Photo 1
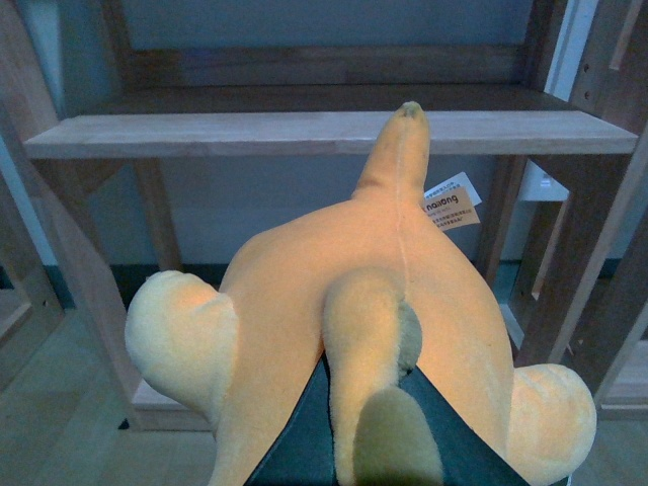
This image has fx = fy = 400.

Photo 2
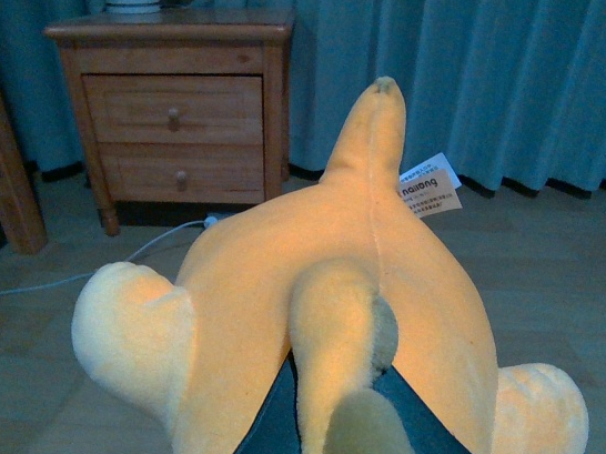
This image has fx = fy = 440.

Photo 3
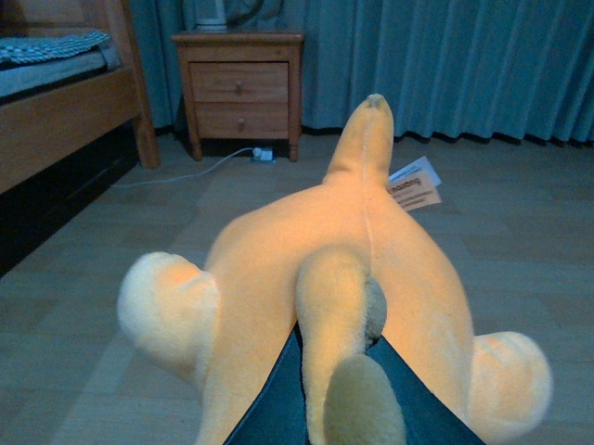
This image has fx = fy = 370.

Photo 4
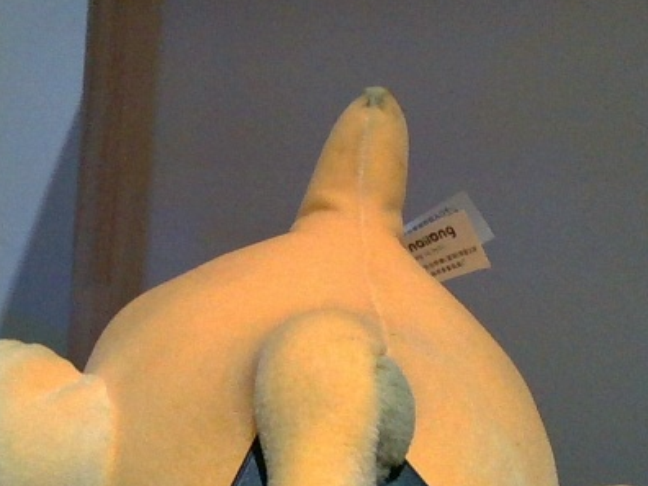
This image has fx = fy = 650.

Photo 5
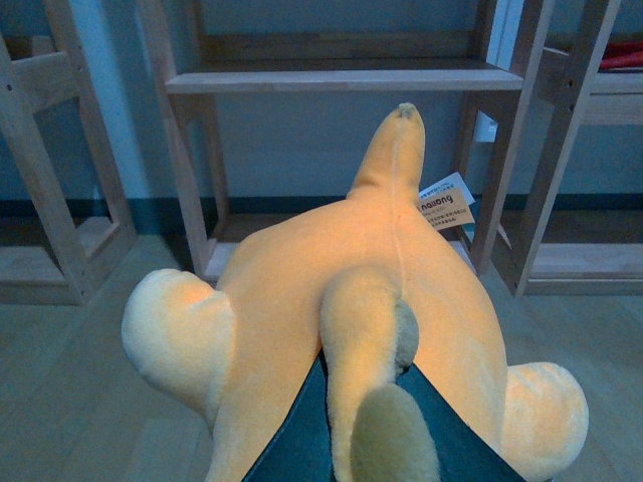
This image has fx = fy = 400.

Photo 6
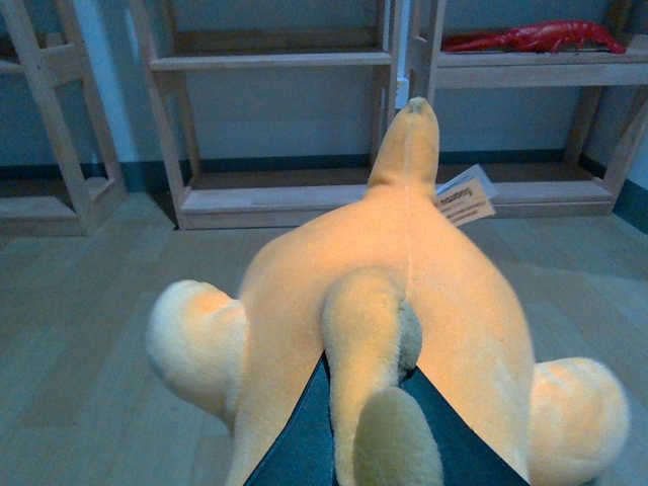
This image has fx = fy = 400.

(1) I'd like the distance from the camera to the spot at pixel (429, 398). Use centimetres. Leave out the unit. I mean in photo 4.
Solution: 11.8
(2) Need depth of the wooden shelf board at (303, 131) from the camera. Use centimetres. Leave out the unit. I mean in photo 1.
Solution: 43.7
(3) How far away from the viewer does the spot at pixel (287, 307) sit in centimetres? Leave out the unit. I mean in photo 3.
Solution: 11.5
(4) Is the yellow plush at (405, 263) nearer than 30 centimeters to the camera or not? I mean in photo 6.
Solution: Yes.
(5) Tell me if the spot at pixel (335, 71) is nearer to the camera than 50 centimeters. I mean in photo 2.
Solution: No.
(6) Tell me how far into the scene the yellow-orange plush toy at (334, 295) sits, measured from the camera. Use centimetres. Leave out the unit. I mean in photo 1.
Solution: 9.4
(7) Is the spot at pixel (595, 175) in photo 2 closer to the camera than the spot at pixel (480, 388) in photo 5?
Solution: No.
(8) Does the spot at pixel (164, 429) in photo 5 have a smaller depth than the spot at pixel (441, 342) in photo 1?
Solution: No.
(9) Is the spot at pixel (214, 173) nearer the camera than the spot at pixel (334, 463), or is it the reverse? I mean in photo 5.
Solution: spot at pixel (334, 463)
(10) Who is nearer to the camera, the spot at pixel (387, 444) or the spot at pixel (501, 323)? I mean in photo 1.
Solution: spot at pixel (387, 444)
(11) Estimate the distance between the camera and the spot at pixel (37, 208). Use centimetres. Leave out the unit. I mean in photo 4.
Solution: 56.2
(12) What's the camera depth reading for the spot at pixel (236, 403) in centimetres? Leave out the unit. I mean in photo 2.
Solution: 10.4
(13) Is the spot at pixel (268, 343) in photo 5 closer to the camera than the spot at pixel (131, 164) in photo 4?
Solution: Yes.
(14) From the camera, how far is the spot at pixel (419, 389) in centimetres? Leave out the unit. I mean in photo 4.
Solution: 11.8
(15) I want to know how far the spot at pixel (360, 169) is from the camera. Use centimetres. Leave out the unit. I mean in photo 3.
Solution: 18.9
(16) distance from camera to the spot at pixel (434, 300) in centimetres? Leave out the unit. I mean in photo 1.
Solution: 13.6
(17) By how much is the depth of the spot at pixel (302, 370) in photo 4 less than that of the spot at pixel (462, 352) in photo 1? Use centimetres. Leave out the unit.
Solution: 4.4
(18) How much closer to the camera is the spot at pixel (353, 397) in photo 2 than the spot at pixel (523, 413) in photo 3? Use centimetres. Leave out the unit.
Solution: 7.8
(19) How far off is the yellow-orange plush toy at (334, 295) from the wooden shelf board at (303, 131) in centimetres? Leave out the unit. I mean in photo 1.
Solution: 37.0
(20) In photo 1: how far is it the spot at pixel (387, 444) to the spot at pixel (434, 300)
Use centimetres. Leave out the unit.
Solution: 8.1
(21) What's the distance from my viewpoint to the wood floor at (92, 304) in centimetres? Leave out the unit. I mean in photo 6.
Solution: 93.1
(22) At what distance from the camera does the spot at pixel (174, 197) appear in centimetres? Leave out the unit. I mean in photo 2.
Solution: 112.7
